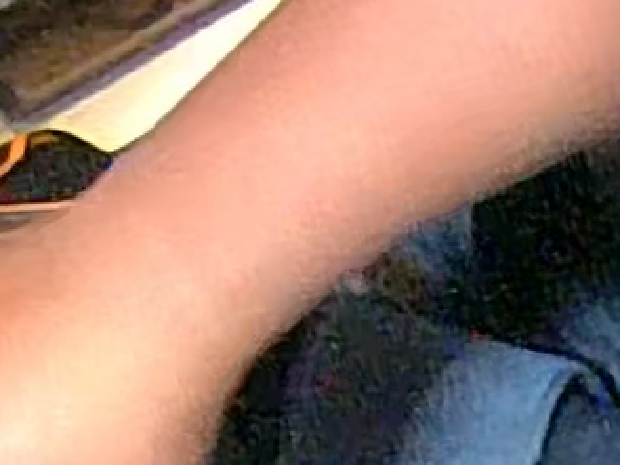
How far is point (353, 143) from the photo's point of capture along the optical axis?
279 mm

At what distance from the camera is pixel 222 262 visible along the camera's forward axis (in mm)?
280

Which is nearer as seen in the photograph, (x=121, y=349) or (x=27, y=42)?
(x=121, y=349)

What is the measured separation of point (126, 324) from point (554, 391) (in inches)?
8.97

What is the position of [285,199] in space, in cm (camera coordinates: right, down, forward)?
(-0.5, -0.7, 28.1)

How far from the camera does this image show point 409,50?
0.28 metres

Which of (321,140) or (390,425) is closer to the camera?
(321,140)

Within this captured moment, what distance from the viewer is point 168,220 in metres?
0.28

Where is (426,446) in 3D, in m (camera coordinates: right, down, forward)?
(0.040, 0.074, 0.483)

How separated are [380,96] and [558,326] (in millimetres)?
263

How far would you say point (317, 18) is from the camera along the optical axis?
0.950 ft

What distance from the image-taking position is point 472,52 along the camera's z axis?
276 millimetres

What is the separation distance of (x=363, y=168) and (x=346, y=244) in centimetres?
1.6

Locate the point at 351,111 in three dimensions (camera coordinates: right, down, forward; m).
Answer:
(0.008, -0.025, 0.280)

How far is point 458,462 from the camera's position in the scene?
0.47m

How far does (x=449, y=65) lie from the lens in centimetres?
27.7

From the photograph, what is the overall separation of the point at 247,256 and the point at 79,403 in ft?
0.15

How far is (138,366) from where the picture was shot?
0.28 meters

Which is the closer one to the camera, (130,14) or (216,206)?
(216,206)

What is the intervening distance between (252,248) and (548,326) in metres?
0.26

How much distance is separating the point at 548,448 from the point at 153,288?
22.3cm
